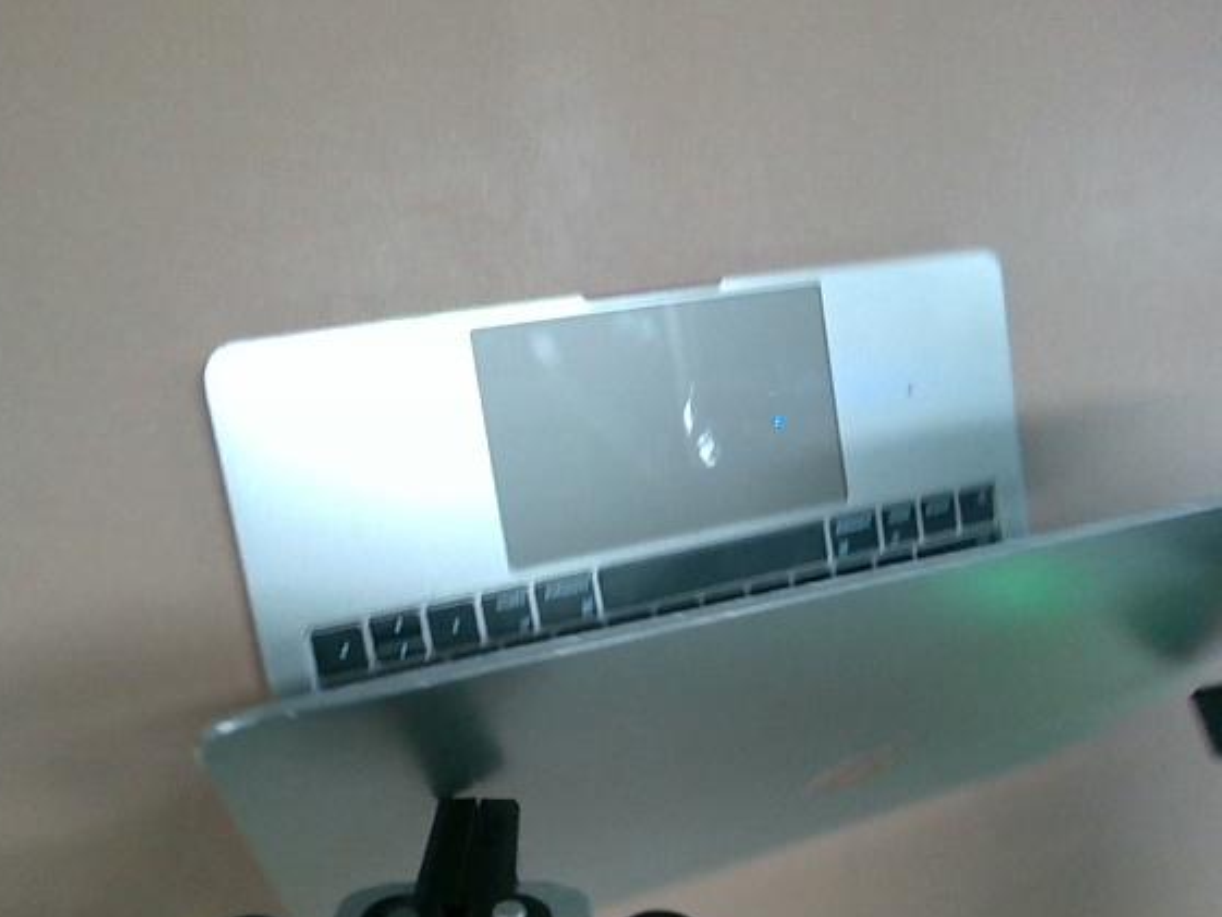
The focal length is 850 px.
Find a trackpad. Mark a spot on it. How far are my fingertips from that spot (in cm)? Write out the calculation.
Where the fingertips would meet: pixel (478, 849), depth ~ 16.4 cm
Trackpad: pixel (661, 410), depth ~ 30.2 cm
Forward = object depth - fingertip depth = 30.2 - 16.4 = 13.8 cm
Right of the fingertips ~ 5.7 cm
Down from the fingertips ~ -10.5 cm
Straight-line distance = sqrt(forward**2 + right**2 + down**2) = sqrt(13.8**2 + 5.7**2 + (-10.5)**2) = 18.3 cm
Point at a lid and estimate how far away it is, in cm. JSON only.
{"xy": [743, 748], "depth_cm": 21.3}
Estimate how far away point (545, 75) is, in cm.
28.8
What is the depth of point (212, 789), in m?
0.273
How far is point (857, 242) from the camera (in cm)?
32.5
